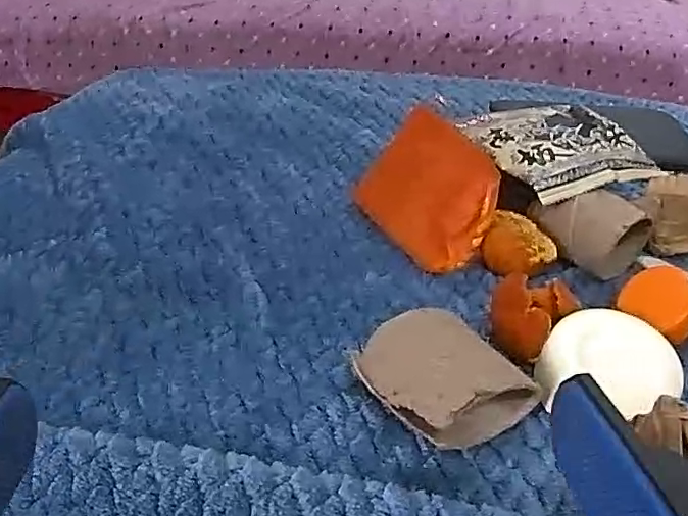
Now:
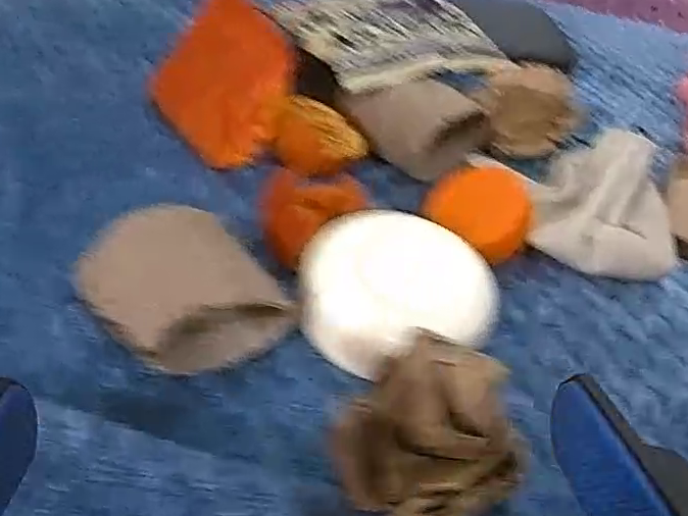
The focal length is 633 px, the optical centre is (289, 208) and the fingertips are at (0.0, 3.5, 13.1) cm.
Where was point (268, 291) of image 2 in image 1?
[525, 377]
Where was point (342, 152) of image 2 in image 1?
[542, 258]
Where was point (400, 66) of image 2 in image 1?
[578, 179]
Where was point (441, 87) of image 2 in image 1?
[612, 197]
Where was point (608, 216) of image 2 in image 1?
out of view
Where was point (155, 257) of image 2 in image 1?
[424, 352]
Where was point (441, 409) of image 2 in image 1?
[683, 452]
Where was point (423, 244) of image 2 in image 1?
[629, 334]
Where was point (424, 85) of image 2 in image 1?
[598, 195]
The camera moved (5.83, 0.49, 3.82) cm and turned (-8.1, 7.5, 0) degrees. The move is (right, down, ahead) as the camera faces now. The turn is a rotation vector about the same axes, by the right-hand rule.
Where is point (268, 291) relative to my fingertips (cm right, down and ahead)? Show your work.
In image 1: (525, 377)
Lens distortion: too large to triangulate
Depth: about 18.1 cm
Right of the camera = (x - centre x) * depth / focal length = (268 - 289) * 18.1 / 633 = -0.6 cm
Down from the camera = (y - centre y) * depth / focal length = (291 - 208) * 18.1 / 633 = 2.4 cm
Offset = (right, down, depth) - fingertips = (-0.6, 2.4, 18.1) - (0.0, 3.5, 13.1) = (-0.6, -1.1, 5.0) cm
Is that point where the fingertips would close? no
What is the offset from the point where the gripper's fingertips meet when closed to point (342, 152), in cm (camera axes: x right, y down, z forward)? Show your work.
In image 1: (542, 258)
Lens distortion: too large to triangulate
Depth: about 25.2 cm
Right of the camera = (x - centre x) * depth / focal length = (342 - 289) * 25.2 / 633 = 2.1 cm
Down from the camera = (y - centre y) * depth / focal length = (152 - 208) * 25.2 / 633 = -2.2 cm
Offset = (right, down, depth) - fingertips = (2.1, -2.2, 25.2) - (0.0, 3.5, 13.1) = (2.1, -5.7, 12.1) cm
Is that point where the fingertips would close? no
